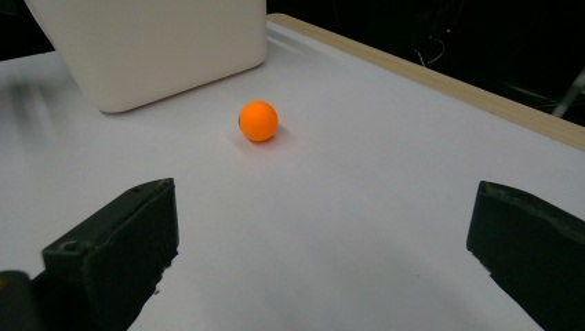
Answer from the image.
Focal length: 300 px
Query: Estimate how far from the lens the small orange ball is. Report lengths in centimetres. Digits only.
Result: 29.0
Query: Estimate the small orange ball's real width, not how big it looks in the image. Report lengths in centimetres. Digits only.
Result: 3.9
